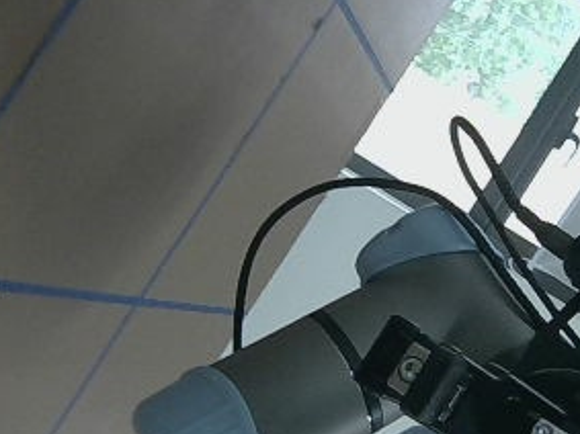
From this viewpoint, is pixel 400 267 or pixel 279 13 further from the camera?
pixel 279 13

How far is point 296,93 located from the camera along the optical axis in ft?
3.617

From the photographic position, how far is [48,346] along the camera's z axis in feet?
3.063

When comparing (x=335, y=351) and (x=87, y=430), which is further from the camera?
(x=87, y=430)

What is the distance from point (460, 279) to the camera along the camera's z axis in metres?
0.506

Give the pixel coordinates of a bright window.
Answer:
(486, 66)

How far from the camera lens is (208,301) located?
1.247 metres

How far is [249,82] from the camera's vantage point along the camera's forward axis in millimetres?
981

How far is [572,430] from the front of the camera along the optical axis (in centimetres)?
32.0

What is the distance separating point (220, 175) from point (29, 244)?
11.39 inches

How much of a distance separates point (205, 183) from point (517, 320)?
57.9cm

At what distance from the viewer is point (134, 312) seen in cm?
106.3

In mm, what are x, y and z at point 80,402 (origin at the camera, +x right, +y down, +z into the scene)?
(-224, 202, 1074)

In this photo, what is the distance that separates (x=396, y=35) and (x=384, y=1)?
4.79 inches

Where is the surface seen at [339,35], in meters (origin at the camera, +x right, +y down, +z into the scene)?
(0.058, -0.211, 1.123)

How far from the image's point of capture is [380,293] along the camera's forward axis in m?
0.510

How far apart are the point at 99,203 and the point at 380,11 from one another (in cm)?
49.5

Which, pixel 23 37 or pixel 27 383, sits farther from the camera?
pixel 27 383
